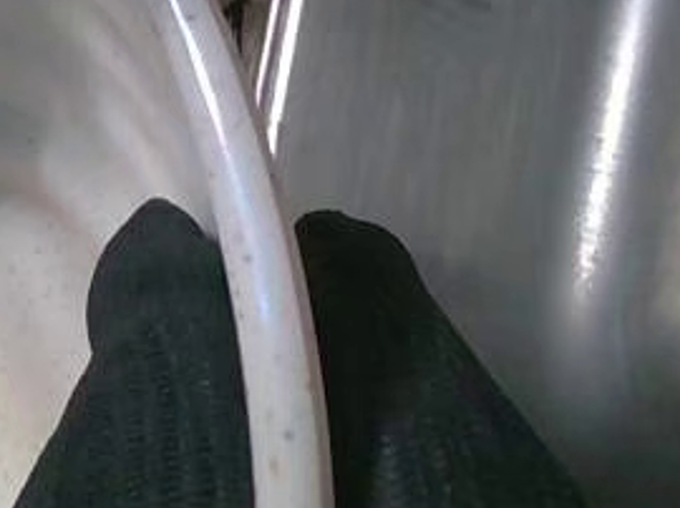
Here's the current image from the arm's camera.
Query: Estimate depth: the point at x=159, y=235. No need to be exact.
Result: around 0.08m
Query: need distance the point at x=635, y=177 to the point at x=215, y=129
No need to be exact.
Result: around 0.43m
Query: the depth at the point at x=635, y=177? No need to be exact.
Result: around 0.47m
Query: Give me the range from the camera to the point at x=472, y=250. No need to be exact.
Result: around 0.47m
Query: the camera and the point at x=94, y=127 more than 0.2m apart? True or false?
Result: false
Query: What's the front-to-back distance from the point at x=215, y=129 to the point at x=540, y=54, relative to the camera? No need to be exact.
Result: around 0.42m
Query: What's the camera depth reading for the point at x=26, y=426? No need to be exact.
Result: around 0.13m
